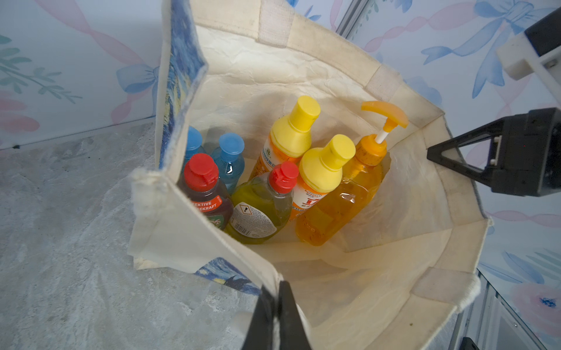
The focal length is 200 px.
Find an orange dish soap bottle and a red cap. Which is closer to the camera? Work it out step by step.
Orange dish soap bottle: pixel (289, 140), depth ≈ 23.2 cm
Red cap: pixel (283, 175), depth ≈ 20.8 cm
Comparison: 20.8 < 23.2
Closer: red cap
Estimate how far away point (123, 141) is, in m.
0.36
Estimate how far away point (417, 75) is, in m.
0.51
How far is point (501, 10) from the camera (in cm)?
37.9
